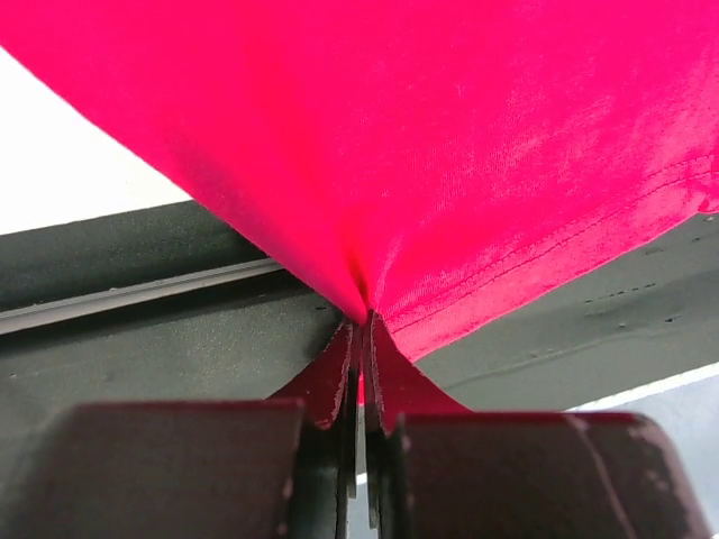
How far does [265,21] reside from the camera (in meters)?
0.092

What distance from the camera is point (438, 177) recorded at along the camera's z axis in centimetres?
12.8

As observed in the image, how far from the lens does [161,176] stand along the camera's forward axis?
4.26 inches

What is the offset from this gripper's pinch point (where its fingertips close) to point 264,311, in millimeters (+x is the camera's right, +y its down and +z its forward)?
(-31, -6, -8)

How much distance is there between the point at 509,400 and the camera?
0.671ft

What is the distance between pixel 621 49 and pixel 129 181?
0.443ft

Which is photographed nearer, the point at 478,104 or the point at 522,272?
the point at 478,104

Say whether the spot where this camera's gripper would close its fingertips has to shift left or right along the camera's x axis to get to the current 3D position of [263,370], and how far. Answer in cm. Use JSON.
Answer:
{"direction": "left", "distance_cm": 3.4}

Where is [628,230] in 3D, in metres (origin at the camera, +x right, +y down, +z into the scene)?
(0.098, -0.015, 0.163)

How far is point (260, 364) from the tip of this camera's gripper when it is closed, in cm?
3.8

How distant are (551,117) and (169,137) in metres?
0.104

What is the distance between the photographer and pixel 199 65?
0.094 m

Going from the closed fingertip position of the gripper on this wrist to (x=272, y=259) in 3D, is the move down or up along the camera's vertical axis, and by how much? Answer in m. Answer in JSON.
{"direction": "up", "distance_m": 0.022}

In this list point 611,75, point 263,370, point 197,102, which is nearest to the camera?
point 197,102

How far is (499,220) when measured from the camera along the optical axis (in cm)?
14.3

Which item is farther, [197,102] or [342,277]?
[342,277]

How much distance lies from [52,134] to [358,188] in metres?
0.073

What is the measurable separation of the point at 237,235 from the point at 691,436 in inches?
13.68

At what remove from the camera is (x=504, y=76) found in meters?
0.116

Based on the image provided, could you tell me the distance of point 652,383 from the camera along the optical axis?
0.236m

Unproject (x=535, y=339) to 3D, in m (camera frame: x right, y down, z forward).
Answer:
(0.072, 0.029, 0.185)

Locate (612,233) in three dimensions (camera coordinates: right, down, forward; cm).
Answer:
(9.1, -1.4, 16.1)

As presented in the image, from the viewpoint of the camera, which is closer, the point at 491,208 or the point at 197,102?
the point at 197,102

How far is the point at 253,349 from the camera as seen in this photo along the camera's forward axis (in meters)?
0.148

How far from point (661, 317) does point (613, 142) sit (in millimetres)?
108

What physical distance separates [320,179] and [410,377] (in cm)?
5.8

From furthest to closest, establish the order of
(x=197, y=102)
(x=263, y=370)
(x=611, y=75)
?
(x=263, y=370) → (x=611, y=75) → (x=197, y=102)
